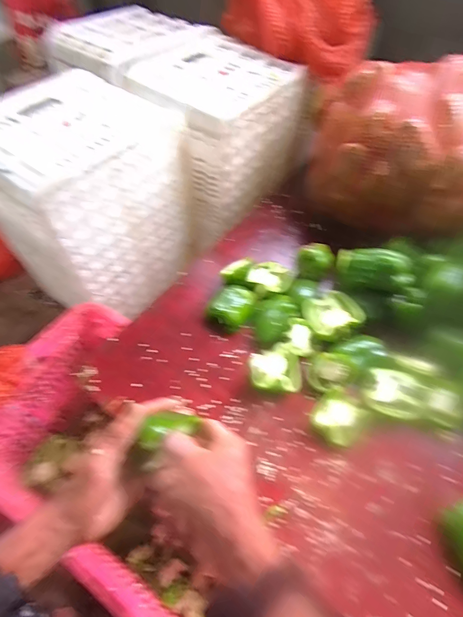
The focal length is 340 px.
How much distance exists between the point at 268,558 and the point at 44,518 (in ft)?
0.680

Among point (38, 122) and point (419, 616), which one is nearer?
point (419, 616)

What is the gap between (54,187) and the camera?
55.4 cm

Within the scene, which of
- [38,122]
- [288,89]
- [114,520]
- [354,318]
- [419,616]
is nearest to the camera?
[114,520]

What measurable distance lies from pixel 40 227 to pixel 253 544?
60.5 cm

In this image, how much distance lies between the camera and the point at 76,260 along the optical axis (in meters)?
0.653

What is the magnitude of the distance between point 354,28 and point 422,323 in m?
0.700

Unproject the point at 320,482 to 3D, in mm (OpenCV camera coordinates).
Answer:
(129, 252, 486)

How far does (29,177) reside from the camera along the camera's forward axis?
2.009 ft

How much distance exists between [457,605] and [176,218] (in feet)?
2.721

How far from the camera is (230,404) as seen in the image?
55.8 cm

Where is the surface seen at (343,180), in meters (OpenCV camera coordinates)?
(0.223, -0.255, 0.669)

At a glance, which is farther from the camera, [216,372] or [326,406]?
[216,372]

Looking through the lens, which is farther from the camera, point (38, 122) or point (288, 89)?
point (288, 89)

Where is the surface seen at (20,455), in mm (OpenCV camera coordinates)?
(-418, 293, 667)

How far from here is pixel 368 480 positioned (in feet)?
1.584

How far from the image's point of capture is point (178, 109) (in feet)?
2.382

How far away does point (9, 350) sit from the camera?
0.589 metres

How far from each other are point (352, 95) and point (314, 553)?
0.786m

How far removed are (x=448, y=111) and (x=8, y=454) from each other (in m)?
1.007

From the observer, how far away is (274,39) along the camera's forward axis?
31.55 inches

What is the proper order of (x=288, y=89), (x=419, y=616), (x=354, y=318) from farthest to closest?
(x=288, y=89) > (x=354, y=318) > (x=419, y=616)

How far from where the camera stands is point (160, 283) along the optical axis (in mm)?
924
